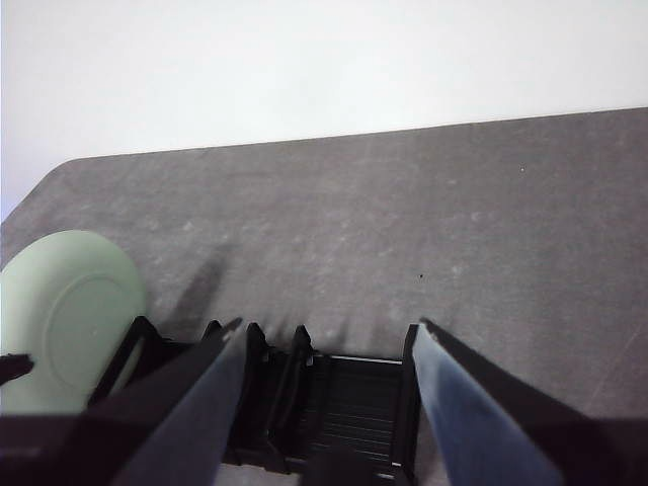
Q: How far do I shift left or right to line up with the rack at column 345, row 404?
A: right 1.4 cm
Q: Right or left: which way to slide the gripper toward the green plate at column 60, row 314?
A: left
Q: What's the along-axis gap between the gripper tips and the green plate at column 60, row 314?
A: about 22.2 cm
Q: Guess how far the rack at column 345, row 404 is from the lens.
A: about 43.9 cm
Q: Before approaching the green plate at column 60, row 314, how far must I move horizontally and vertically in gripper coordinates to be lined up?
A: left 22.7 cm, down 12.4 cm
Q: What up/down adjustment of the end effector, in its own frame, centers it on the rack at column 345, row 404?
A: down 23.3 cm
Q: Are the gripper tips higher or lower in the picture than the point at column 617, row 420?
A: higher
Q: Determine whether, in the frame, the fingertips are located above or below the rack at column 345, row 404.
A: above
